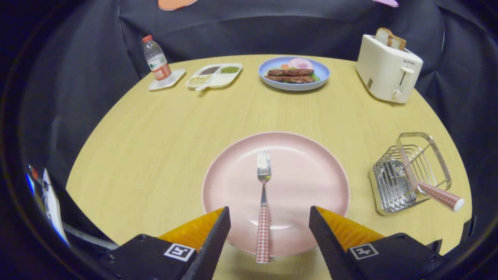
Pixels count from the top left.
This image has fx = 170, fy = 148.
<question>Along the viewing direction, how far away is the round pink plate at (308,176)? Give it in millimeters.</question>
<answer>approx. 228 millimeters</answer>
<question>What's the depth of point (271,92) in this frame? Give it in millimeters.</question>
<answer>approx. 401 millimeters</answer>
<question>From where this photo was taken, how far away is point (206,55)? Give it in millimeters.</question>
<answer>approx. 721 millimeters</answer>
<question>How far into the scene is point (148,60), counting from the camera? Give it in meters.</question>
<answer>approx. 0.416 meters</answer>
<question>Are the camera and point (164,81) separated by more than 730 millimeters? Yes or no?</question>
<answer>no</answer>
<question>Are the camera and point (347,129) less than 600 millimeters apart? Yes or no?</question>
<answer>yes</answer>
